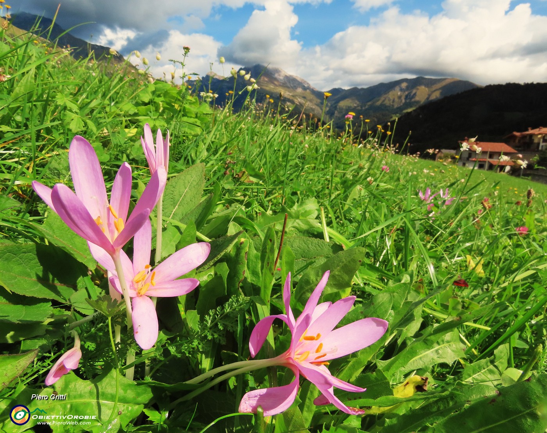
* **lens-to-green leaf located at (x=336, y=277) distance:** 25 cm.
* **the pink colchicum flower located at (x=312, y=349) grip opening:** 7 cm.
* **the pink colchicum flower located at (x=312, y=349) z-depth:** 19 cm.
